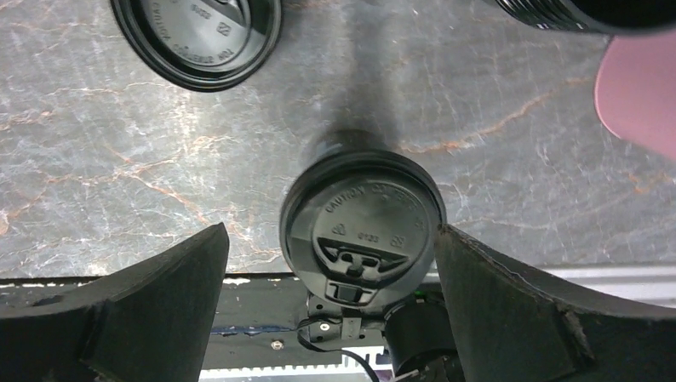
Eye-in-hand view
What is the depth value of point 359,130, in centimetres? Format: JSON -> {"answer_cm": 26.8}
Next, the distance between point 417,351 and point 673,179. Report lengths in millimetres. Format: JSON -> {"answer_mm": 254}
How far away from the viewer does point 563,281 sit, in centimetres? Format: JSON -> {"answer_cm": 9.0}
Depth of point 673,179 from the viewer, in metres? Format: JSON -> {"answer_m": 0.305}
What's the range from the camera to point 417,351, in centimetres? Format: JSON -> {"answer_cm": 28.5}
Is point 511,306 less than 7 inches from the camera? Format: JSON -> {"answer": true}
